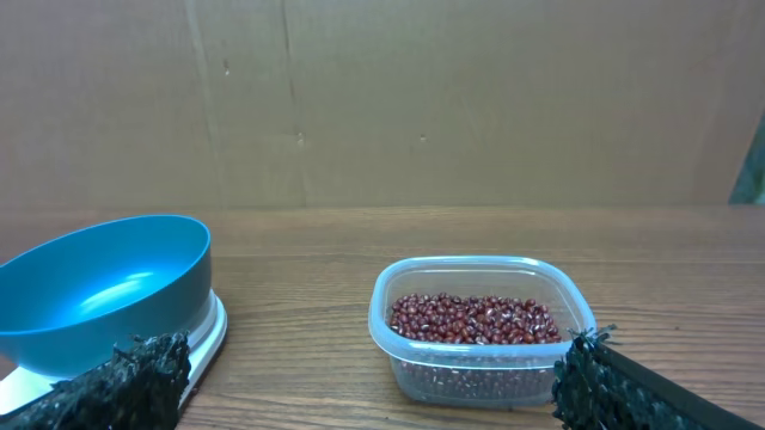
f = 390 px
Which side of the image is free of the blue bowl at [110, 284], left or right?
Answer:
Right.
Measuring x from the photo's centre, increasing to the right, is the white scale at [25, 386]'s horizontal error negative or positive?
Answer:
Negative.
